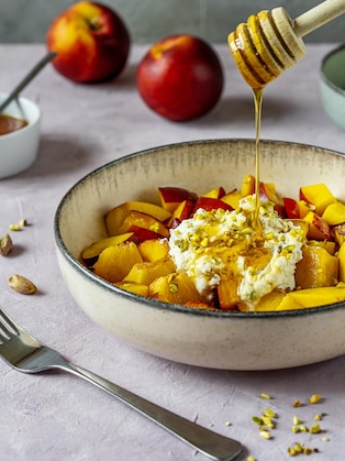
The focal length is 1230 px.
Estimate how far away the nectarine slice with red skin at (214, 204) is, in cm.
73.9
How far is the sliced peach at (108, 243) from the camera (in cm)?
72.5
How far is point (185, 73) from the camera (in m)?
0.926
